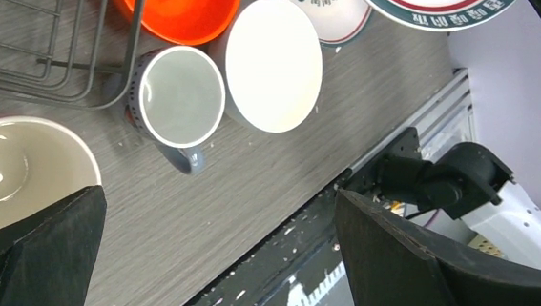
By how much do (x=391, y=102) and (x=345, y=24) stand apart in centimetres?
16.5

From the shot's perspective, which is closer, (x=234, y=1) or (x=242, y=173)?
(x=234, y=1)

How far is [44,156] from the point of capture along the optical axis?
0.854ft

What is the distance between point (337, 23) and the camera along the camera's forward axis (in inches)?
19.69

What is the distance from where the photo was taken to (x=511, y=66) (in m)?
0.733

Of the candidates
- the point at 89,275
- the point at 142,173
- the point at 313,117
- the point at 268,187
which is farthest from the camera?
the point at 313,117

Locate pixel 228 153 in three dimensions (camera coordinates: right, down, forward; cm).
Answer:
(-4.4, 0.1, 41.8)

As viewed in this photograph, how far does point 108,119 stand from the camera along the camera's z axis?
325mm

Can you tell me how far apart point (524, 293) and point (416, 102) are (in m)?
0.650

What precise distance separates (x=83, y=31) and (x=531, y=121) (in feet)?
2.466

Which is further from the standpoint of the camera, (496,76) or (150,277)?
(496,76)

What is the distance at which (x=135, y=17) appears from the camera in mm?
217

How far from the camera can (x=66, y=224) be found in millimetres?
108

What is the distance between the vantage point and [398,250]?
97 mm

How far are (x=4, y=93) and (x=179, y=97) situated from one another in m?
0.124

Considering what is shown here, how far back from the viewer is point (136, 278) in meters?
0.360

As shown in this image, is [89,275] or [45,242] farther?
[89,275]

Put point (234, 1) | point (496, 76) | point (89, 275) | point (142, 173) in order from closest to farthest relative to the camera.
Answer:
point (89, 275), point (234, 1), point (142, 173), point (496, 76)

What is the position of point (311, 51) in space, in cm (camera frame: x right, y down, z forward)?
(3.8, -9.6, 39.6)

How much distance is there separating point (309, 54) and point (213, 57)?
0.107 meters

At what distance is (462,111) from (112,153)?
2.173ft

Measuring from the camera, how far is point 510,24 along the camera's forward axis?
69.9 cm

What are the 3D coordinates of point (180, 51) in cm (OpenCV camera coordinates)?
(-6.0, -6.8, 26.8)
